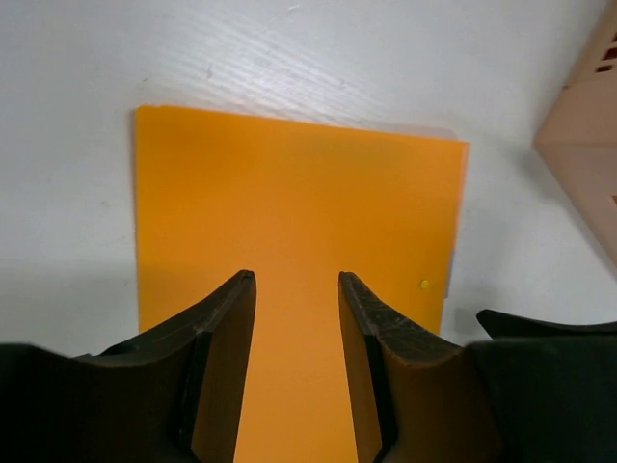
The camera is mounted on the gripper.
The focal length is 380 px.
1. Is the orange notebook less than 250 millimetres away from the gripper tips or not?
yep
